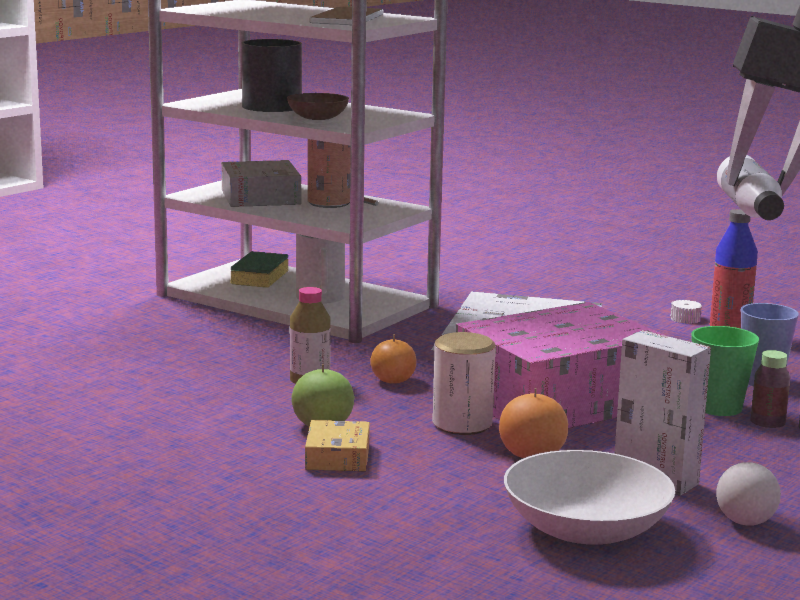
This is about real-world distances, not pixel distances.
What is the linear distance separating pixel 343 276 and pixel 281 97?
0.286 m

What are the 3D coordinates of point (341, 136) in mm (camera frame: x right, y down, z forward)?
(-81, -227, 2069)

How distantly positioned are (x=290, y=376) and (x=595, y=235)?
3.093 feet

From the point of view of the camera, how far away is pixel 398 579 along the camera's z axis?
4.776ft

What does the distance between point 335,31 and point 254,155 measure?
135.6 cm

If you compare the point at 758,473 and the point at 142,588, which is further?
the point at 758,473

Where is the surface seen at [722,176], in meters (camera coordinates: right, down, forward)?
(0.371, -0.142, 1.712)

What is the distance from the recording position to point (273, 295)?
2.292m

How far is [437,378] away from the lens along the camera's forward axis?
180.7cm

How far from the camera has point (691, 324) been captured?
2.247 m

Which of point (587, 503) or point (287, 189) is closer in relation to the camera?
point (587, 503)

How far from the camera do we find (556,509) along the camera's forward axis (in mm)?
1604

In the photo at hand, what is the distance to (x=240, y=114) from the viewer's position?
2.187 m

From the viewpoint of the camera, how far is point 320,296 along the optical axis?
6.390 feet

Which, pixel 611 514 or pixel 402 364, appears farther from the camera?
pixel 402 364

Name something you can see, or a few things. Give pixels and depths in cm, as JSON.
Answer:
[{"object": "gear", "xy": [686, 311], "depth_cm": 224.6}]

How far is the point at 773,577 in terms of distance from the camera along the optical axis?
4.841 feet

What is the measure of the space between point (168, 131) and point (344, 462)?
6.785ft
